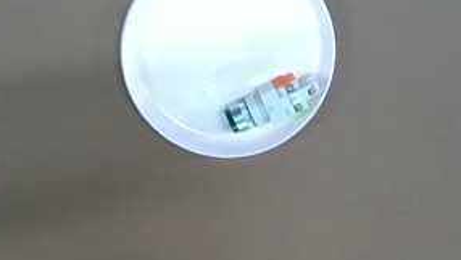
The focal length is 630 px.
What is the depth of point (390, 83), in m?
0.560
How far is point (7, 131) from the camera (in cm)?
58.1
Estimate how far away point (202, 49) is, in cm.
55.2
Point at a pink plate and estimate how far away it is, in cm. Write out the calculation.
Location: (226, 49)
Edge pixels: (121, 50), (334, 50)
Span in the image = 334 - 121 = 213 px
Actual span ≈ 18.5 cm
Depth = focal length × actual span / span in the image = 630 × 18.5 / 213 = 54.7 cm
